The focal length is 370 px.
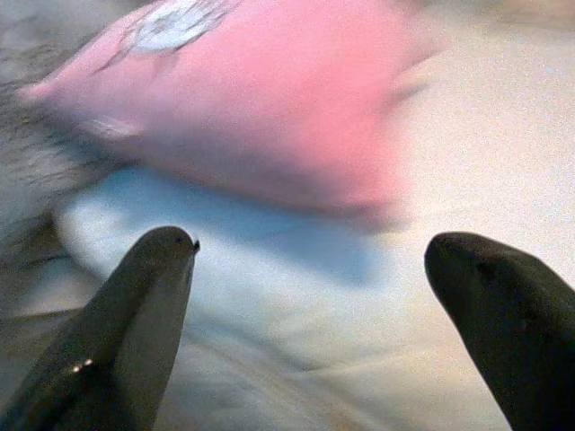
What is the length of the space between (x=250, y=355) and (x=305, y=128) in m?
0.167

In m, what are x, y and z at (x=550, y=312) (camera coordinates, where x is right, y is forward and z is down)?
(0.045, 0.062, 0.017)

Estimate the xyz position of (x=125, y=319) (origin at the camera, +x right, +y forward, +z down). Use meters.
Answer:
(-0.027, 0.061, 0.018)

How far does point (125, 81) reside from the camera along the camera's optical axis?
249 mm

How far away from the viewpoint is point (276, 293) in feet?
0.862

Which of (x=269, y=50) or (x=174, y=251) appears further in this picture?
(x=269, y=50)

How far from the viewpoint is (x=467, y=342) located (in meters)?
0.087

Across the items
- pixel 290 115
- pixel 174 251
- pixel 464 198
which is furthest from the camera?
pixel 464 198

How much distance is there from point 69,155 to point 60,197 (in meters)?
0.037

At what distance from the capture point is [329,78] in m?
0.236

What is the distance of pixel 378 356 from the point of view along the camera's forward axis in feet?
0.761

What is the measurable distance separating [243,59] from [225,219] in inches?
4.89

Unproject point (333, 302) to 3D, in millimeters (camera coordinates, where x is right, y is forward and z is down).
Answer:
(32, 251, 61)

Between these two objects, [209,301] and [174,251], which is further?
[209,301]

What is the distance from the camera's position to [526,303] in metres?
0.066

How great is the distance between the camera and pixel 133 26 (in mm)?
271

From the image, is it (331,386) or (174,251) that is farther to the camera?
(331,386)

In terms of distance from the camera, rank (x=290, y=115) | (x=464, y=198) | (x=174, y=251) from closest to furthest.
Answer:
(x=174, y=251)
(x=290, y=115)
(x=464, y=198)

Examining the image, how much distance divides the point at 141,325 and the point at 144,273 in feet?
0.040

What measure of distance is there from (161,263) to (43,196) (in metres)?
0.281

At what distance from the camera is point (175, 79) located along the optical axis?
0.238 meters

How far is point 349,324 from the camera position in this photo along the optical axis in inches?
9.55

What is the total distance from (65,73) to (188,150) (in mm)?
115
